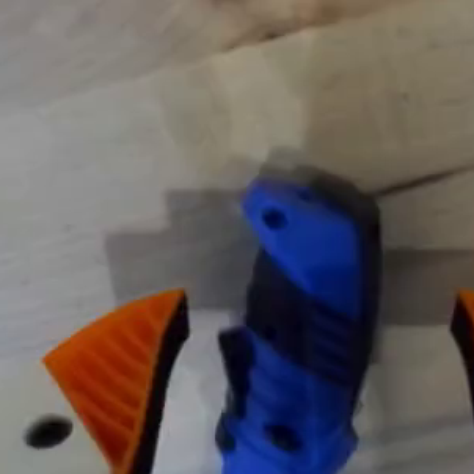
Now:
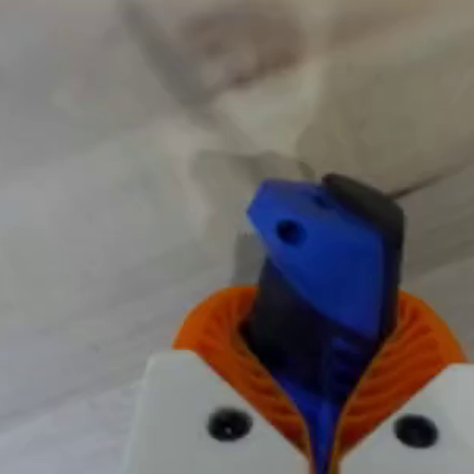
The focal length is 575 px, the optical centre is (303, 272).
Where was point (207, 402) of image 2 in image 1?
on the gripper
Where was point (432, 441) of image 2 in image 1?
on the gripper
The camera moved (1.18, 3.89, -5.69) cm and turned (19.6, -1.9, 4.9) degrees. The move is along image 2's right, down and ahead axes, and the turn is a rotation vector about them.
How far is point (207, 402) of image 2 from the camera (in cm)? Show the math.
Same point in image 1: it moves with the camera, so can't triangulate
Depth ≈ 12.3 cm
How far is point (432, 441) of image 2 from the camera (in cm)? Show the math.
Same point in image 1: it moves with the camera, so can't triangulate
Depth ≈ 11.8 cm
